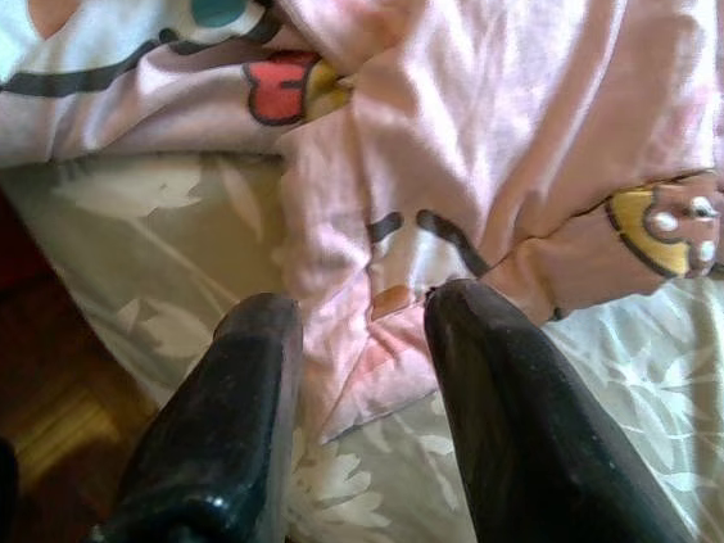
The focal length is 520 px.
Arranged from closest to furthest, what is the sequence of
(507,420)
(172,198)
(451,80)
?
(507,420) → (451,80) → (172,198)

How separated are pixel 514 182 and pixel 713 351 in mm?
179

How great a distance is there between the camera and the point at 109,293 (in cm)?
31.7

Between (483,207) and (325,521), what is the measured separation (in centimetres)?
20.6

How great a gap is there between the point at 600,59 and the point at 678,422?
0.734 ft

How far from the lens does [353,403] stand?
273mm

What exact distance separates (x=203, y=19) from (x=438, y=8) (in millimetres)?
118

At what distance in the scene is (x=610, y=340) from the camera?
31.8 centimetres

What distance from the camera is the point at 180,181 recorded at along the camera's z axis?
291 mm

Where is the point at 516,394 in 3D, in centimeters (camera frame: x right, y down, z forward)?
(1.9, 1.5, 6.4)

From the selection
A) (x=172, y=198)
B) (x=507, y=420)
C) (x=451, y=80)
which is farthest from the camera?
(x=172, y=198)

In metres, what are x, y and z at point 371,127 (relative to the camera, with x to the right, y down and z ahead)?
(0.004, -0.068, 0.244)

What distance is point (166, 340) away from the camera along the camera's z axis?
0.31 metres

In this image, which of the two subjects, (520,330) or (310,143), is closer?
(520,330)

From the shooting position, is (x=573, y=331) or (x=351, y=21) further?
(x=573, y=331)

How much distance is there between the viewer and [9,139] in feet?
0.82

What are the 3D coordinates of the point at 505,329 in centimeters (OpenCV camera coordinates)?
(2.1, 0.8, 7.4)

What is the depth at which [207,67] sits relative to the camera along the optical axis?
0.874ft

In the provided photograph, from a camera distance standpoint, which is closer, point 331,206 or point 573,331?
point 331,206

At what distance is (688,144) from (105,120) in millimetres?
295

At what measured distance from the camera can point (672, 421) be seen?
318 mm

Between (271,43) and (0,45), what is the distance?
12.6cm

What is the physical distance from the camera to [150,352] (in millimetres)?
320
